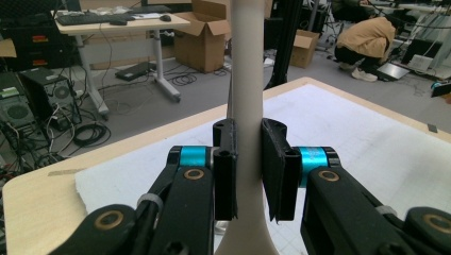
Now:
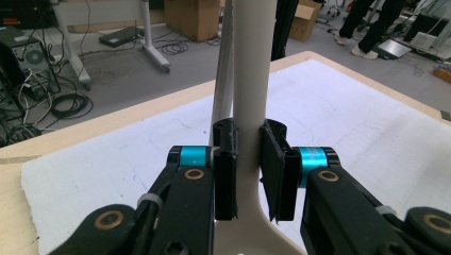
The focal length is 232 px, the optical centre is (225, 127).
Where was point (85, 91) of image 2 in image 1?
[103, 122]
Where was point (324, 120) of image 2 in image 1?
[320, 134]
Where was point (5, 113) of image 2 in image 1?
[34, 142]
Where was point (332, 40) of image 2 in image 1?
[332, 66]
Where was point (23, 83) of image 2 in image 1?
[51, 116]
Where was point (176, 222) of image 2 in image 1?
on the gripper
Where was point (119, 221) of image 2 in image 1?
on the gripper
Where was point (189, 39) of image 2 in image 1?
[197, 71]
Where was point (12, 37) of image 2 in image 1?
[44, 76]
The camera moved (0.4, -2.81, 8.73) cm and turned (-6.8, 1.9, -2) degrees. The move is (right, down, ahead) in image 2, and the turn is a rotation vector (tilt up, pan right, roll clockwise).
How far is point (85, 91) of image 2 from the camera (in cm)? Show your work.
In image 1: (103, 122)
Lens distortion: small
Without the rotation = (103, 122) rotated by (6.8, -1.9, 2) degrees = (92, 89)
Parallax in x = 92 - 85 = 7 px, too small to triangulate
Depth by eye ≈ 152.2 cm
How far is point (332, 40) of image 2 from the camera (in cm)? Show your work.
In image 1: (332, 66)
Lens distortion: small
Without the rotation = (332, 66) rotated by (6.8, -1.9, 2) degrees = (329, 40)
Parallax in x = 329 - 332 = -3 px, too small to triangulate
Depth by eye ≈ 300.4 cm
